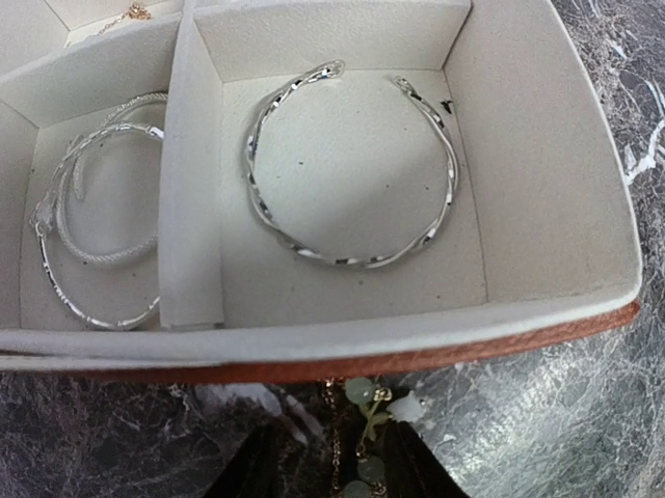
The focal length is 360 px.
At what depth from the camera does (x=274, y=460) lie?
0.08 meters

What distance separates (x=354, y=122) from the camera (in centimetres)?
10.7

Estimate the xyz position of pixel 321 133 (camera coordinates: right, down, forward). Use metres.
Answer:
(-0.001, -0.036, 0.106)

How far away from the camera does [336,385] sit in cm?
9.9

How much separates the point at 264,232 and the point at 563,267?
0.252ft

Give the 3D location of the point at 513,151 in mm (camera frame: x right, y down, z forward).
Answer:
(47, -24, 77)

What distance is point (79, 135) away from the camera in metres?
0.10

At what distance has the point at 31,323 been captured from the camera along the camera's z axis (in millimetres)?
95

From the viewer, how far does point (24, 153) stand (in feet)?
0.33

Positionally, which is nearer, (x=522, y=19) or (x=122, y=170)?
(x=522, y=19)

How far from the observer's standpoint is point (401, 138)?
106mm

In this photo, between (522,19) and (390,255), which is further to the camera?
(390,255)

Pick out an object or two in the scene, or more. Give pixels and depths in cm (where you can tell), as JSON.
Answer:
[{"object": "beaded chain", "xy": [360, 431]}, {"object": "box", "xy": [540, 156], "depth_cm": 6.6}]

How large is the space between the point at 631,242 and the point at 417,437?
0.06m

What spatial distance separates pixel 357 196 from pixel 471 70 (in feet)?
0.17

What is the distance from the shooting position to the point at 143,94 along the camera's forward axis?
0.349 feet

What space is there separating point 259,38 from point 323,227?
0.195 ft
